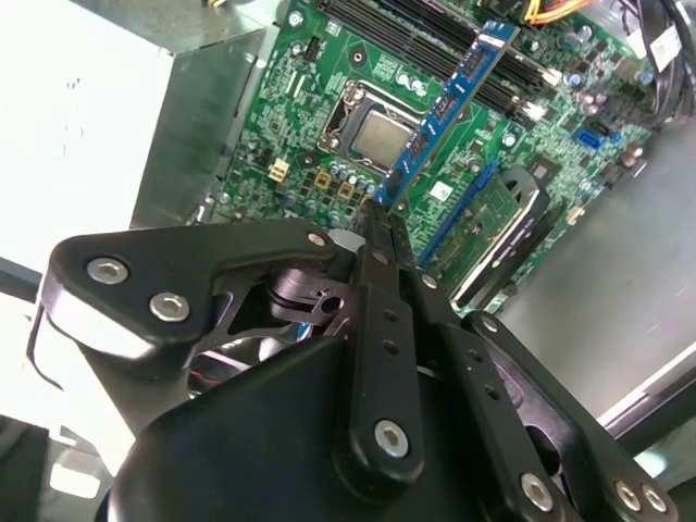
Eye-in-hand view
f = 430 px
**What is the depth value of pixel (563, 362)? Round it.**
28 cm

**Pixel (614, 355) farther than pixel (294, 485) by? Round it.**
18 cm

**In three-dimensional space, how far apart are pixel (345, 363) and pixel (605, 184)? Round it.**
28 cm

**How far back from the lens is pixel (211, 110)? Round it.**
22 cm

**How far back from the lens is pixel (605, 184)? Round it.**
29 cm

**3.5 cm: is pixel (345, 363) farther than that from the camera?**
Yes

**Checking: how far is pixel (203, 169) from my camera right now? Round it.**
28 cm

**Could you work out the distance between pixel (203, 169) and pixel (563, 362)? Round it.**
26 cm

